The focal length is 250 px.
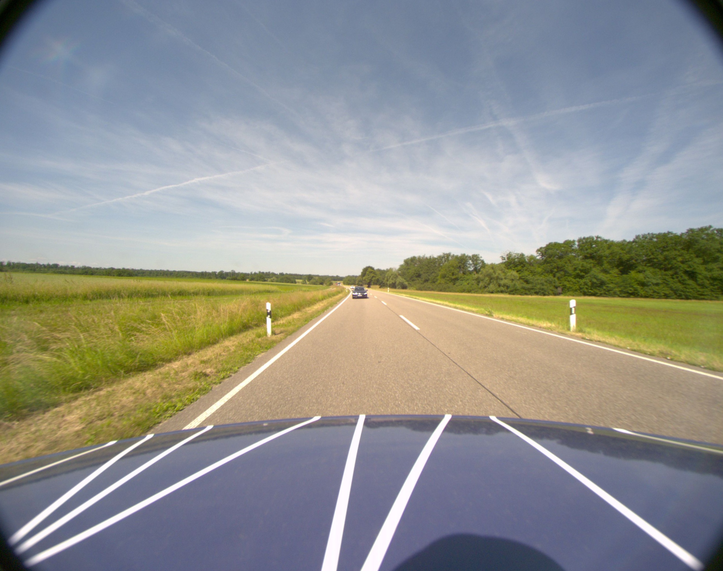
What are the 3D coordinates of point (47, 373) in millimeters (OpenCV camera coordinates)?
(-4836, 1307, 3885)

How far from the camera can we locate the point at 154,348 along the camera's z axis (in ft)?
19.0

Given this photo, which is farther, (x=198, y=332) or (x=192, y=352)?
(x=198, y=332)

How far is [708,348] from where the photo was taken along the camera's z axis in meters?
10.1

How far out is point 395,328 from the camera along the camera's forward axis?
31.2 feet

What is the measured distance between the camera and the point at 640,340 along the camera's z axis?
393 inches

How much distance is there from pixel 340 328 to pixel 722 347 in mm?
15497

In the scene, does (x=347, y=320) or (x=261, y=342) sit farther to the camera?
(x=347, y=320)

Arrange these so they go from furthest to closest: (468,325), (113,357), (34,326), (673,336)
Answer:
(673,336), (468,325), (34,326), (113,357)

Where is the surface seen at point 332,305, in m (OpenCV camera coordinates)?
(-2.63, 1.44, 21.53)

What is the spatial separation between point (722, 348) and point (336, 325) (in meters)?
15.5

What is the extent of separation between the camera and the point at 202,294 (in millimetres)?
21425

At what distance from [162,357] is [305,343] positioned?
11.1ft

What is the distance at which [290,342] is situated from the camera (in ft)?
25.5

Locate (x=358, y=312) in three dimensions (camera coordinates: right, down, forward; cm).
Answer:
(-31, 149, 1591)

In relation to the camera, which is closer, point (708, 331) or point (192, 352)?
point (192, 352)

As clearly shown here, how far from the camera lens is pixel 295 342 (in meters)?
7.81

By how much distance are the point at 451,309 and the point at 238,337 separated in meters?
12.9

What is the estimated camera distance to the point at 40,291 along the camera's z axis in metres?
11.1

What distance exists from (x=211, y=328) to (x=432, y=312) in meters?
11.2

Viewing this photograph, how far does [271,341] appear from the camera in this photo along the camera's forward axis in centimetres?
766

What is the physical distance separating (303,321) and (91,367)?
8.30 metres

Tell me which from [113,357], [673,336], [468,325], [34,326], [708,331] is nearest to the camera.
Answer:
[113,357]
